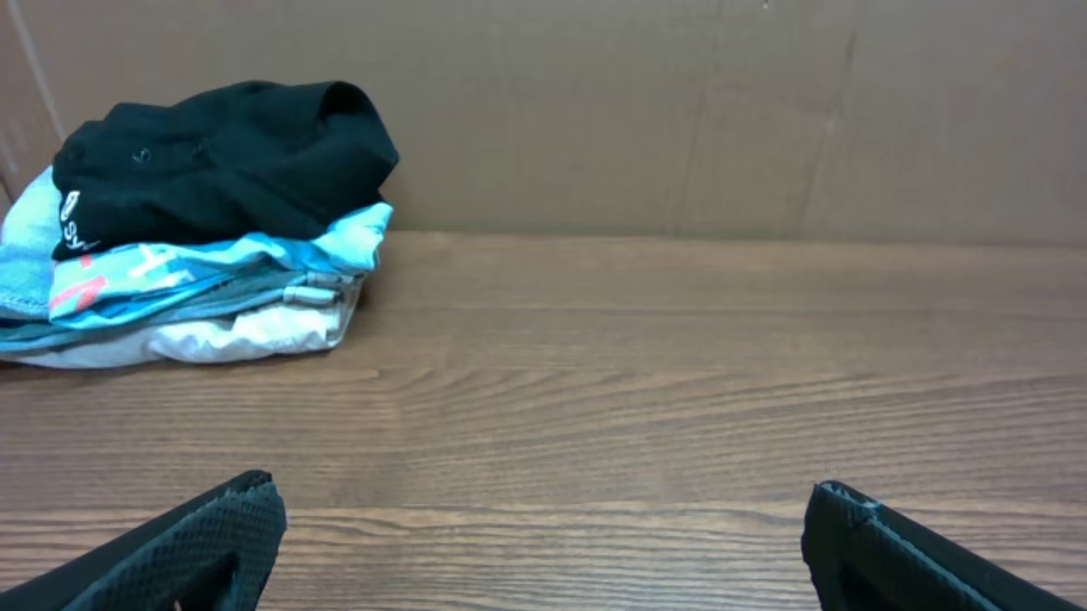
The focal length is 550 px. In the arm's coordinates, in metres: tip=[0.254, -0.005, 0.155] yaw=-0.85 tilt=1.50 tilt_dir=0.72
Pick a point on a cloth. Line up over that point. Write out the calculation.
Cloth: at (284, 328)
Going straight down, the gripper lands: below the image
Offset right in the image ≈ -0.177 m
Offset up in the image ≈ 0.263 m
Image right, in the arm's axes = (cos(yaw), sin(yaw)) = (cos(-0.85), sin(-0.85)) = (0.660, -0.751)
Image up, in the arm's axes = (-sin(yaw), cos(yaw)) = (0.751, 0.660)
Move = offset right · image right + offset up · image up = -0.177 · (0.660, -0.751) + 0.263 · (0.751, 0.660) = (0.081, 0.307) m
New position = tip + move = (0.254, -0.005) + (0.081, 0.307) = (0.335, 0.302) m
Distance to move = √(0.081² + 0.307²) = 0.318 m
Lined up to begin with (within 0.02 m)? 0.318 ≥ 0.02, so no
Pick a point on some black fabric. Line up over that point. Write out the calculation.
Black fabric: at (265, 158)
Going straight down, the gripper lands: below the image
Offset right in the image ≈ -0.201 m
Offset up in the image ≈ 0.331 m
Image right, in the arm's axes = (cos(yaw), sin(yaw)) = (cos(-0.85), sin(-0.85)) = (0.660, -0.751)
Image up, in the arm's axes = (-sin(yaw), cos(yaw)) = (0.751, 0.660)
Move = offset right · image right + offset up · image up = -0.201 · (0.660, -0.751) + 0.331 · (0.751, 0.660) = (0.116, 0.369) m
New position = tip + move = (0.254, -0.005) + (0.116, 0.369) = (0.370, 0.364) m
Distance to move = √(0.116² + 0.369²) = 0.387 m
Lined up to begin with (within 0.02 m)? 0.387 ≥ 0.02, so no
